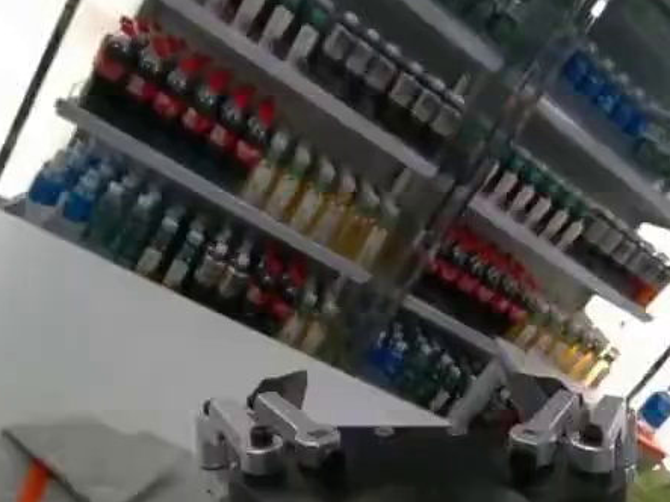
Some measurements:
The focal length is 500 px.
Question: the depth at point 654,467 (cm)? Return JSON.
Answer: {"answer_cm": 99.1}

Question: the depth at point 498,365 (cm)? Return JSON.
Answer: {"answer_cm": 138.9}

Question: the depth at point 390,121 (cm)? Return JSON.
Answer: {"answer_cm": 139.6}

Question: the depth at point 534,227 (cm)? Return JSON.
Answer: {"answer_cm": 154.2}

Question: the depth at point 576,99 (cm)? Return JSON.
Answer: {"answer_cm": 144.7}

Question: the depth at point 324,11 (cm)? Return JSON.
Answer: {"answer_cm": 127.9}

